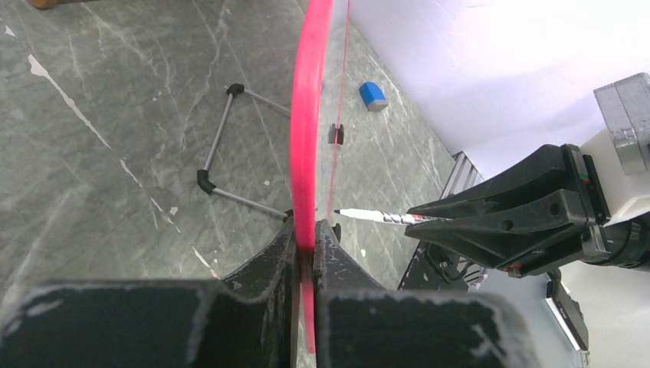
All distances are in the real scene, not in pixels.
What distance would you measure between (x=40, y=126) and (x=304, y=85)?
283mm

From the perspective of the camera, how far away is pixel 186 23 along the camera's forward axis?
15.88 inches

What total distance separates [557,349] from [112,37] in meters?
0.95

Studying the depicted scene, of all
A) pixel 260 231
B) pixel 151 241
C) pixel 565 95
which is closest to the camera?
pixel 151 241

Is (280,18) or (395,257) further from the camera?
(280,18)

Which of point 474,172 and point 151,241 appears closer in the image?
point 151,241

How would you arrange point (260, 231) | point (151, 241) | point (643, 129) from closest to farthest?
point (643, 129)
point (151, 241)
point (260, 231)

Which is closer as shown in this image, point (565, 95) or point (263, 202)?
point (263, 202)

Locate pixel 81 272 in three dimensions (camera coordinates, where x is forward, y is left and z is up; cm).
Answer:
(24.1, 17.9, -6.4)

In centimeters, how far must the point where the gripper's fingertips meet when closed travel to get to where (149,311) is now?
11.7

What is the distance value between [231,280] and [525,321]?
2.515 feet

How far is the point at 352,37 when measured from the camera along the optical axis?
68.2 centimetres

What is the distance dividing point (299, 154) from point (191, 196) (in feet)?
0.84

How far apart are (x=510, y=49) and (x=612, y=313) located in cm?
70.2

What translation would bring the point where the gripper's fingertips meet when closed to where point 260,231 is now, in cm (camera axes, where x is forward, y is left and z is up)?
(20.4, 6.1, -3.1)

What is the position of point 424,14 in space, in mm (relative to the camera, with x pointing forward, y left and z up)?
(700, -214, 365)

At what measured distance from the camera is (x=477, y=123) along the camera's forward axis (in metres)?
0.76

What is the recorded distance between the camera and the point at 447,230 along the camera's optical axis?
0.851 ft

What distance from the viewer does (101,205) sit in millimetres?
266

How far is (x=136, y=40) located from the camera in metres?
0.35

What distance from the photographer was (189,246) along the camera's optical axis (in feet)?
0.98

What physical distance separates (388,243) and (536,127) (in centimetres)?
47.0

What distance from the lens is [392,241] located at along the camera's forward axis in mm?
490

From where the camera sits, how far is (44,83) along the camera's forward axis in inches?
10.84

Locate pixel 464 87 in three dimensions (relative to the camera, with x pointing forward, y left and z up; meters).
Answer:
(0.731, -0.311, 0.219)

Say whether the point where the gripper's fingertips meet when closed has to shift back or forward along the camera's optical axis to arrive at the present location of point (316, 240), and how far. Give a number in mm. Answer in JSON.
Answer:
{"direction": "back", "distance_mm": 36}

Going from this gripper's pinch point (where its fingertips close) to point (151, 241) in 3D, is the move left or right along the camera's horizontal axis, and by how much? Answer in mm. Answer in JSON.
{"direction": "left", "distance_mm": 141}
